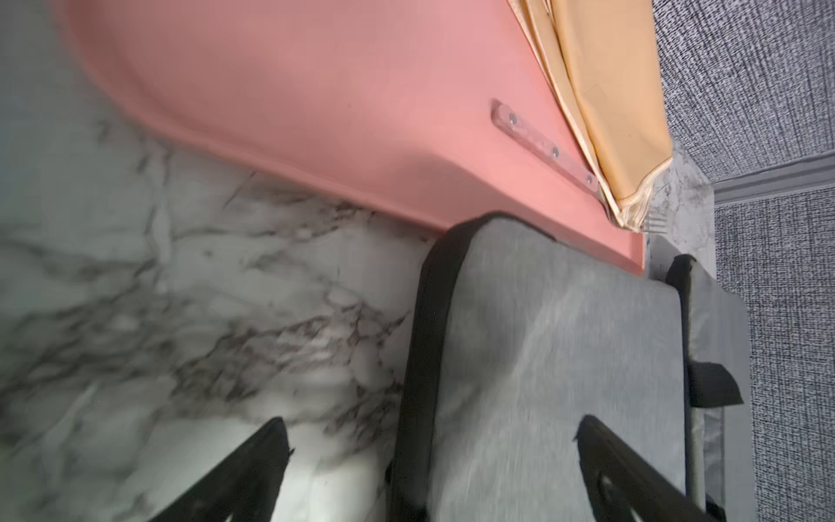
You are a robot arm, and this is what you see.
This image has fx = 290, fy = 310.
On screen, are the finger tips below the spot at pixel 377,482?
no
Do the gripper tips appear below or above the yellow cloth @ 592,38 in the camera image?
below
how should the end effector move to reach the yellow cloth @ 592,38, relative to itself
right: 13.2 cm, up: 13.1 cm, forward: 21.2 cm
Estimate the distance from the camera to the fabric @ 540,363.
approx. 12.9 cm
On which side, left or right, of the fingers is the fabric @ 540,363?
right
